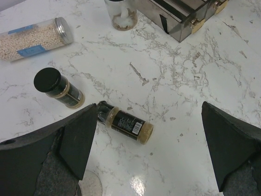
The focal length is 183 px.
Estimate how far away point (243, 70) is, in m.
0.379
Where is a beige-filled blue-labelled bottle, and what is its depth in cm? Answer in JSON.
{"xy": [32, 42], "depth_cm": 38.0}
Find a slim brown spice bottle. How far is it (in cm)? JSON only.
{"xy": [125, 122], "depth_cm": 30.8}
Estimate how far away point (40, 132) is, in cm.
8.9
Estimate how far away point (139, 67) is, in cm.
39.3
